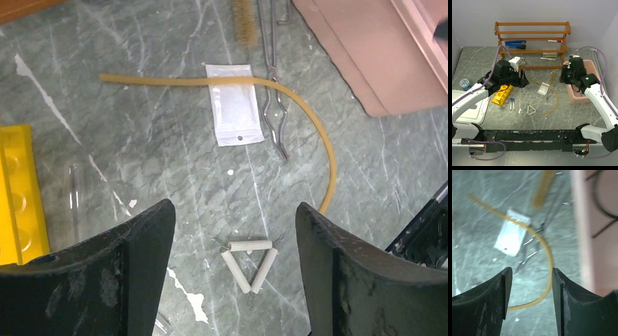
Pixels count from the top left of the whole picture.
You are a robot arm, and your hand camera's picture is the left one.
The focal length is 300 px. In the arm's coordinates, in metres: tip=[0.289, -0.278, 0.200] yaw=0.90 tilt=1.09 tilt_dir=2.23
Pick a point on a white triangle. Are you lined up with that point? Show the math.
White triangle: pixel (250, 262)
Going straight down, the gripper lands at: (168, 210)
Offset right in the image: about 0.096 m
Offset up in the image: about -0.059 m
Image right, in the arm's axes = (cos(yaw), sin(yaw)) = (cos(0.90), sin(0.90)) = (0.622, 0.783)
Image up, in the arm's axes = (-sin(yaw), cos(yaw)) = (-0.783, 0.622)
Move = offset right * image right + offset up * image up = 0.096 * (0.622, 0.783) + (-0.059) * (-0.783, 0.622) = (0.106, 0.038) m
Target = tip + move = (0.289, -0.278) + (0.106, 0.038) = (0.395, -0.240) m
Length of the move = sqrt(0.106^2 + 0.038^2) = 0.113 m
Lined up (within 0.02 m)? 0.113 >= 0.02, so no
